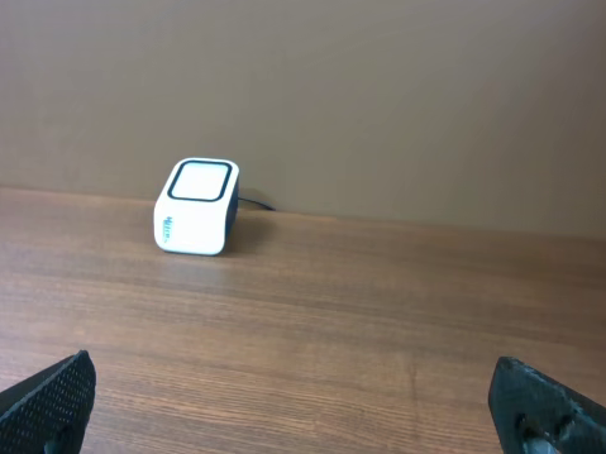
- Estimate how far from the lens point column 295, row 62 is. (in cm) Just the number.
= 54.8
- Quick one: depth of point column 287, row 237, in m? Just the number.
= 0.564
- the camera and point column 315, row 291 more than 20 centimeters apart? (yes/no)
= Yes
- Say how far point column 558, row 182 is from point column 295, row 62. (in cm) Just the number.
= 40.4
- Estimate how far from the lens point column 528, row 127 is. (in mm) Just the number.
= 555
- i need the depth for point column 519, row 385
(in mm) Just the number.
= 85
